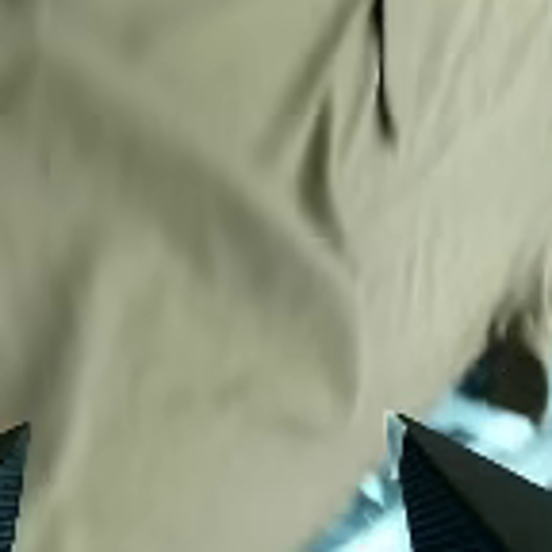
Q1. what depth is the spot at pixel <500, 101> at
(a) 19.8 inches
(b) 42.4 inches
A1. (a)

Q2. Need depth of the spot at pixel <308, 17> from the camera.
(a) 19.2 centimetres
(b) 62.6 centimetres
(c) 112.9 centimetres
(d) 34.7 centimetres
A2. (d)

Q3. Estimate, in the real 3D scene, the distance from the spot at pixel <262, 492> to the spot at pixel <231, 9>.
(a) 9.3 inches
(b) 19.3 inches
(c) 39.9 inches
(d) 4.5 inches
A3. (a)

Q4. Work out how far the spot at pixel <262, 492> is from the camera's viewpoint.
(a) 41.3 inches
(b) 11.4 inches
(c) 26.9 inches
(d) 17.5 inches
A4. (d)

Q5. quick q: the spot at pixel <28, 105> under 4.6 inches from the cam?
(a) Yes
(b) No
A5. (b)

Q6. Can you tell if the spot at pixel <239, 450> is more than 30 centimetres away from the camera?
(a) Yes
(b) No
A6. (a)

